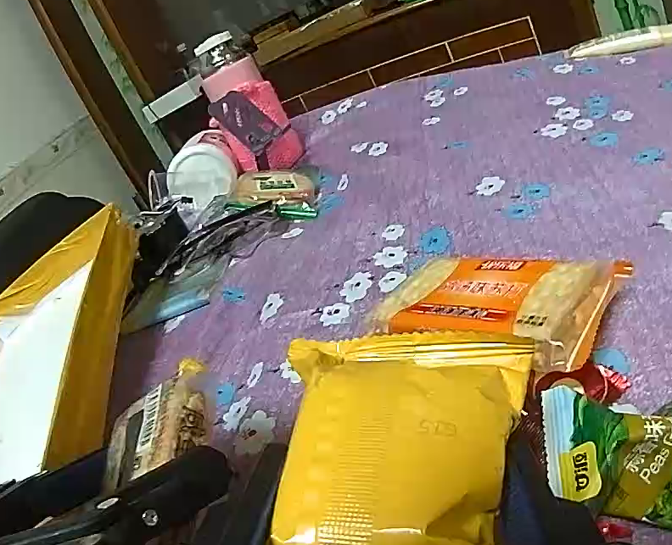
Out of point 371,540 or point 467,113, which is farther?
point 467,113

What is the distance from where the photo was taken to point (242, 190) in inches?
19.33

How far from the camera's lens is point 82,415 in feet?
0.918

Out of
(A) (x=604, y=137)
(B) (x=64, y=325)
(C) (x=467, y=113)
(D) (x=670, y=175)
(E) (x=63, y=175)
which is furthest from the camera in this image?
(E) (x=63, y=175)

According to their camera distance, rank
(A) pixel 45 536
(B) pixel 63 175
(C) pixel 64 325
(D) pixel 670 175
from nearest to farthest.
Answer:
1. (A) pixel 45 536
2. (D) pixel 670 175
3. (C) pixel 64 325
4. (B) pixel 63 175

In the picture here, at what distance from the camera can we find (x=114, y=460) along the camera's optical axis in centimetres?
19.6

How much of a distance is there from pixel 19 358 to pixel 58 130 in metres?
1.595

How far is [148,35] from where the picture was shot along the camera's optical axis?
149.5cm

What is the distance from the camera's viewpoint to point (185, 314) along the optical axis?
1.395 feet

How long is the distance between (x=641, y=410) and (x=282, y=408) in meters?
0.174

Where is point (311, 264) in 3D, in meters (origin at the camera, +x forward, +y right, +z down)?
(0.383, -0.018, -0.006)

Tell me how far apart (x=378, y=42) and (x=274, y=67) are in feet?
0.941

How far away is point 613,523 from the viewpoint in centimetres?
13.7

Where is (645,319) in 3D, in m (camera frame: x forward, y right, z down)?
(0.203, 0.137, 0.019)

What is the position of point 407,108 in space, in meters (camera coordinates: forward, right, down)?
(0.586, 0.080, -0.192)

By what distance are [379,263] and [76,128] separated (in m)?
1.876

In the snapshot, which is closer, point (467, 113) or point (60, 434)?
point (60, 434)

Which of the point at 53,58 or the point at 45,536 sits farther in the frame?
the point at 53,58

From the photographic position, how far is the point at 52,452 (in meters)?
0.237

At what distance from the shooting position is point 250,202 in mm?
477

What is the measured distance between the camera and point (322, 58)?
4.060ft

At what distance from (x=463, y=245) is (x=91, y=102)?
1.685 meters

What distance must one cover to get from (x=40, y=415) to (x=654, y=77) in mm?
610
